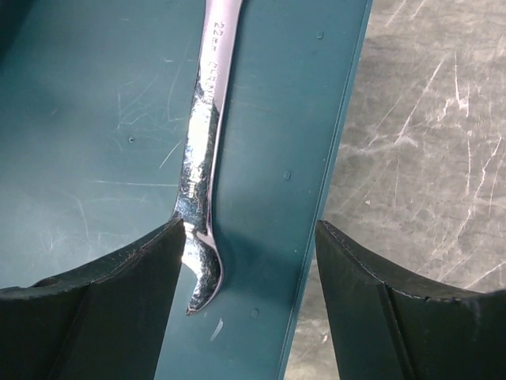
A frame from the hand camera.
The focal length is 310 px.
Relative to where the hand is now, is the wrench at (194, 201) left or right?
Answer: Left, that's it.
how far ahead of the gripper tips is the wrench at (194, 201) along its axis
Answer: Roughly 2.5 cm.
